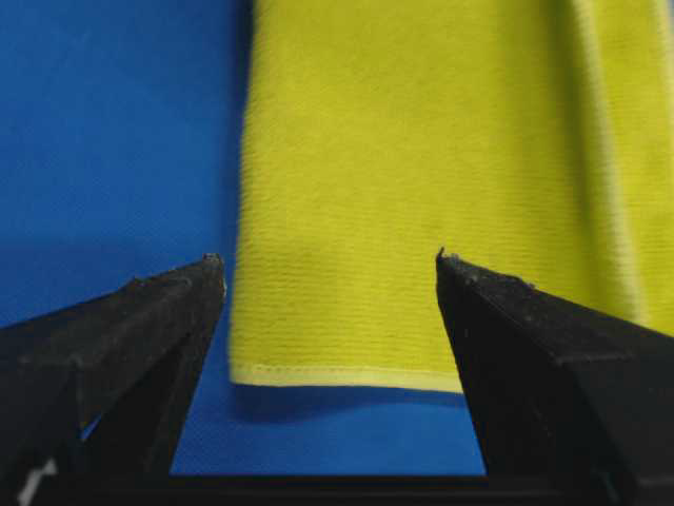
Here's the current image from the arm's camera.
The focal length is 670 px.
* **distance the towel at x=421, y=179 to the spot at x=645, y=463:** 14 cm
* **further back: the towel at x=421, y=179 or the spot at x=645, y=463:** The towel at x=421, y=179
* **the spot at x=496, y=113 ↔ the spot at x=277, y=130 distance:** 7 cm
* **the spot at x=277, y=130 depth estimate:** 21 cm
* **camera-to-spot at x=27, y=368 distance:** 9 cm
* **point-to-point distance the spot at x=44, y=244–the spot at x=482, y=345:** 15 cm
